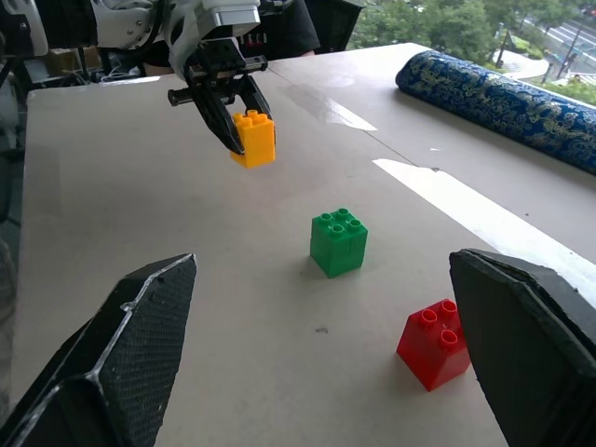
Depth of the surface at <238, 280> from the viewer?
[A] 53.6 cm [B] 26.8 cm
B
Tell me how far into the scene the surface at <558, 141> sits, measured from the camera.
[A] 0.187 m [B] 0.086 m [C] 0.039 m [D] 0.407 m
D
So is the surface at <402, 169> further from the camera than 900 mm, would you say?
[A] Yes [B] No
B
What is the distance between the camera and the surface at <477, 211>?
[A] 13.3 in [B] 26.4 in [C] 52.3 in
A
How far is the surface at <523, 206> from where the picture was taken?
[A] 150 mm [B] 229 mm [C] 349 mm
C
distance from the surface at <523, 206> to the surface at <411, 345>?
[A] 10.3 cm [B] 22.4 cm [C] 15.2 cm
B
